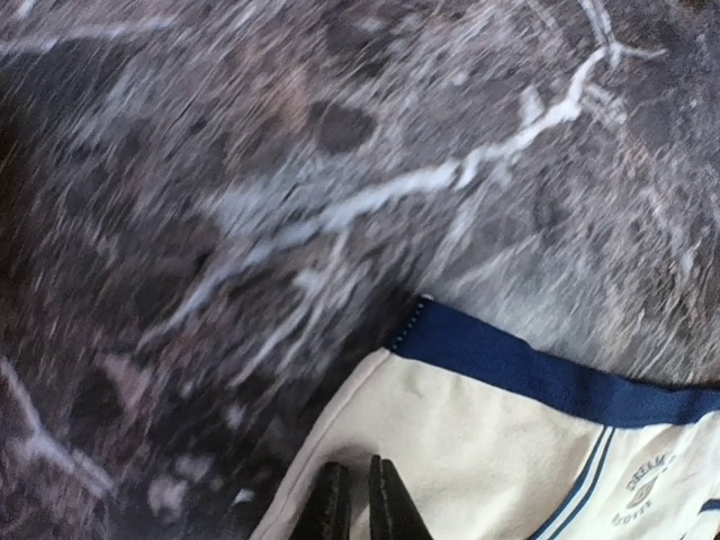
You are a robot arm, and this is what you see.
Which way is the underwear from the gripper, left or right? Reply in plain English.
To line up with the underwear, the gripper must shift right.

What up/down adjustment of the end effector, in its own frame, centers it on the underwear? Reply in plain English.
For the arm to point straight at the underwear, its up/down shift in the gripper's own frame is 0.1 centimeters up.

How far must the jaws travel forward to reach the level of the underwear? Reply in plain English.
The axial distance from the jaws to the underwear is 0.8 centimeters.

